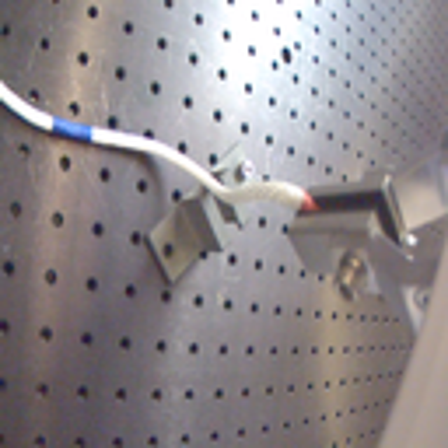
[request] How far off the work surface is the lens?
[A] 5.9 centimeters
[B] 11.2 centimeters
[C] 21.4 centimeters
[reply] C
